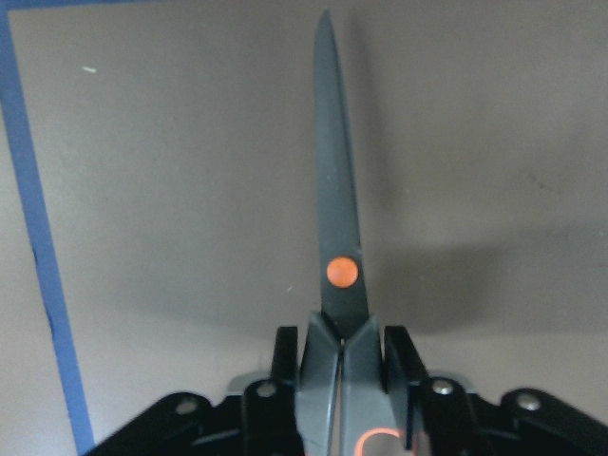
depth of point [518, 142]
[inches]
Approximately 6.1 inches.

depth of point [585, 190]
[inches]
Approximately 6.2 inches.

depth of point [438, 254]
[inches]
Approximately 6.6 inches.

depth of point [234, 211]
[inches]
Approximately 6.8 inches.

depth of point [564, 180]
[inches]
Approximately 6.2 inches.

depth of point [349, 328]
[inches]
Approximately 5.7 inches.

